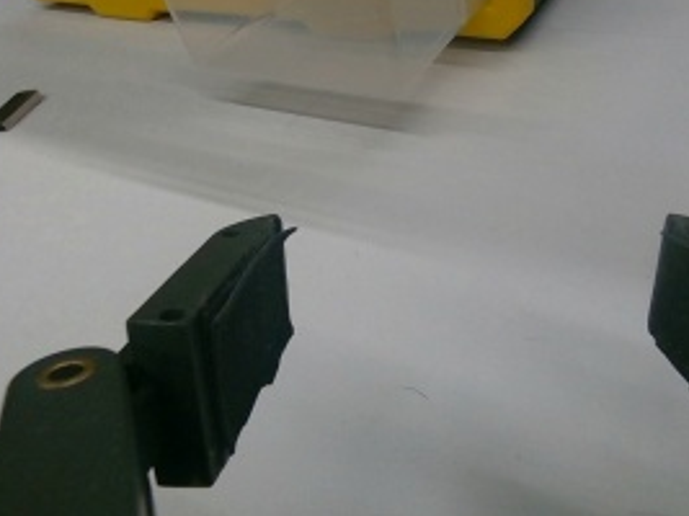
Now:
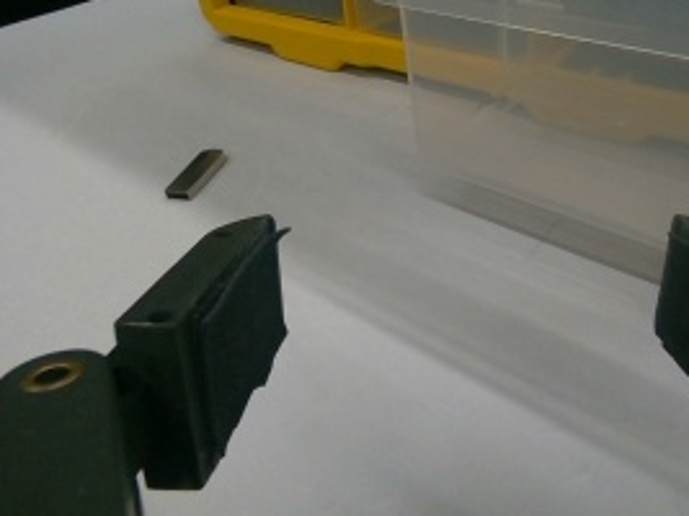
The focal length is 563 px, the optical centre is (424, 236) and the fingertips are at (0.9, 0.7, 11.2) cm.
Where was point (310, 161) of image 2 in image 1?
[119, 89]
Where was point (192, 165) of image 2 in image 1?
[7, 104]
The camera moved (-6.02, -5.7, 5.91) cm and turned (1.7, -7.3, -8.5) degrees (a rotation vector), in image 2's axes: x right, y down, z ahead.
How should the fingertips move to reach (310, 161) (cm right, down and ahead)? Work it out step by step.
Same point in image 1: (119, 89)
Lens distortion: small
Corrected for the turn = (119, 89) rotated by (-1.7, 7.3, 8.5) degrees = (230, 79)
Shift in y = 79 - 161 = -82 px
Pixels from centre = 79 - 236 = -157 px
Depth = (focal length × move down - pixels from centre × move ahead) / shift = (563 × (-5.7) - (-157) × 5.91) / (-82) = (-3209.1 - (-927.87)) / (-82) = -2281.23 / (-82) = 27.8 cm
Right of the camera = (x - centre x) × depth / focal length = (310 - 424) × 27.8 / 563 = -5.6 cm
Down from the camera = (y - centre y) × depth / focal length = (161 - 236) × 27.8 / 563 = -3.7 cm
Offset = (right, down, depth) - fingertips = (-5.6, -3.7, 27.8) - (0.9, 0.7, 11.2) = (-6.5, -4.4, 16.6) cm
Is that point where the fingertips would close? no
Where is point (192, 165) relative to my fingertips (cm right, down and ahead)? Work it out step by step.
Same point in image 1: (7, 104)
Lens distortion: small
Corrected for the turn = (7, 104) rotated by (-1.7, 7.3, 8.5) degrees = (131, 81)
Shift in y = 81 - 165 = -84 px
Pixels from centre = 81 - 236 = -155 px
Depth = (focal length × move down - pixels from centre × move ahead) / shift = (563 × (-5.7) - (-155) × 5.91) / (-84) = (-3209.1 - (-916.05)) / (-84) = -2293.05 / (-84) = 27.3 cm
Right of the camera = (x - centre x) × depth / focal length = (192 - 424) × 27.3 / 563 = -11.2 cm
Down from the camera = (y - centre y) × depth / focal length = (165 - 236) × 27.3 / 563 = -3.4 cm
Offset = (right, down, depth) - fingertips = (-11.2, -3.4, 27.3) - (0.9, 0.7, 11.2) = (-12.1, -4.1, 16.1) cm
Is that point where the fingertips would close? no
